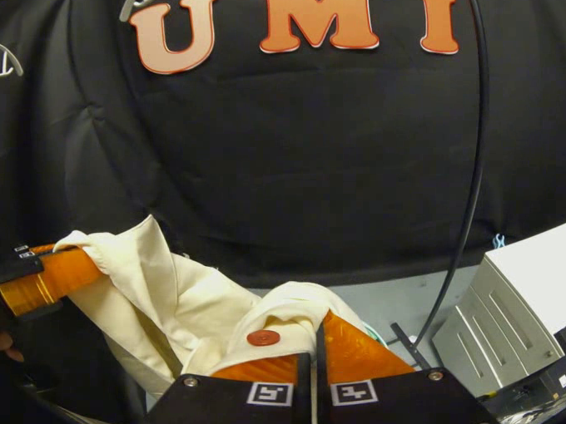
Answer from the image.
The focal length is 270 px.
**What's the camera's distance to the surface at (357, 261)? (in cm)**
About 112.3 cm from the camera.

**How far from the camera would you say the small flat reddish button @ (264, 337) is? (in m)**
Roughly 0.111 m.

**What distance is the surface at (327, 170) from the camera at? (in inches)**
Estimated at 33.8 in.

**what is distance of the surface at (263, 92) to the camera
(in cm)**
71.5 cm from the camera.

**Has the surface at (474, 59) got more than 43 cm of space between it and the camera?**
Yes.

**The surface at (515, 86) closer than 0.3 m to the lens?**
No.

